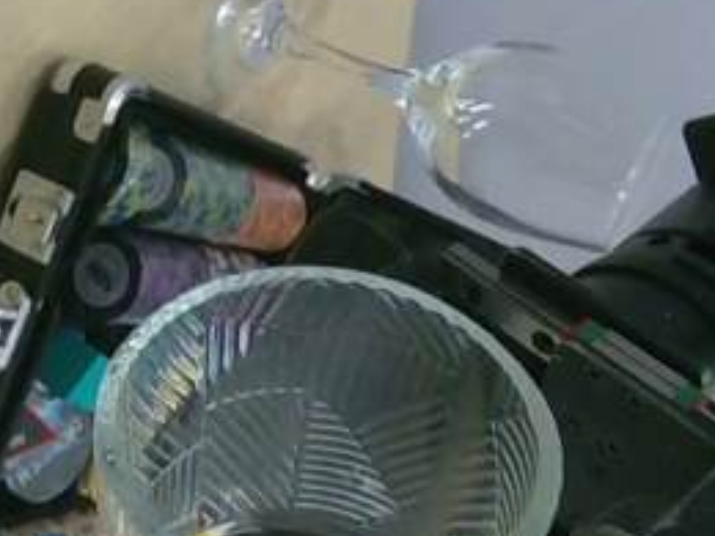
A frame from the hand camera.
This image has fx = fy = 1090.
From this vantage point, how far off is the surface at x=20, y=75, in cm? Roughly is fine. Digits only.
39
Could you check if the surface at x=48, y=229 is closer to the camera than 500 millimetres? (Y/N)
Y
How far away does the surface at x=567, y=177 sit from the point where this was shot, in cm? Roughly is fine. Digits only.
47
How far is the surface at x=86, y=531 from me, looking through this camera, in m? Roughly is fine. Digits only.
0.51
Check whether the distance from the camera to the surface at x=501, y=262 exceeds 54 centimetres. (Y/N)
N
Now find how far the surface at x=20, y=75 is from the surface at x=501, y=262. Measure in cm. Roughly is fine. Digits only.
22
